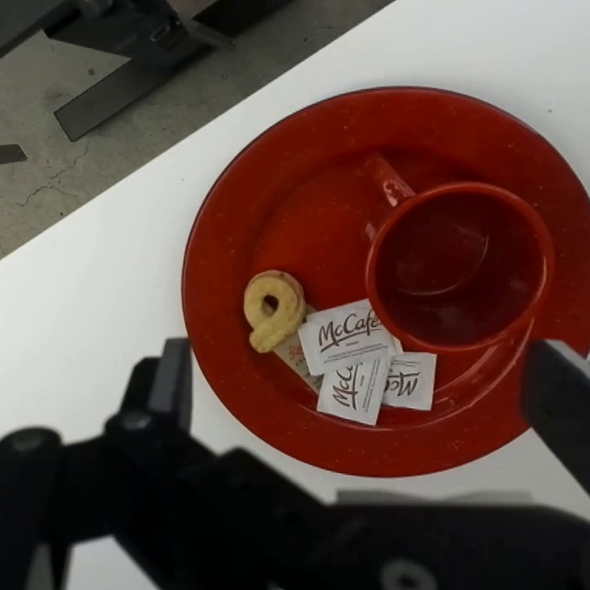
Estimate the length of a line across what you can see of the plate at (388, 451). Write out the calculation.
Actual size ≈ 27.6 cm
Edges: (262, 439), (520, 120)
Size in pixels = √((520 - 262)² + (439 - 120)²) = 410 px
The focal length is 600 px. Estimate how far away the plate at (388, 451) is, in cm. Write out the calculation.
Depth = focal length · actual size / size in pixels = 600 · 27.6 / 410 = 40.4 cm
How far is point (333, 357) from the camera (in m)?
0.432
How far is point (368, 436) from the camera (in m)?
0.442
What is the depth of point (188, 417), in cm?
13.2
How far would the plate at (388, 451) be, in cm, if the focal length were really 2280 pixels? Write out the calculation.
Depth = focal length · actual size / size in pixels = 2280 · 27.6 / 410 = 153.5 cm
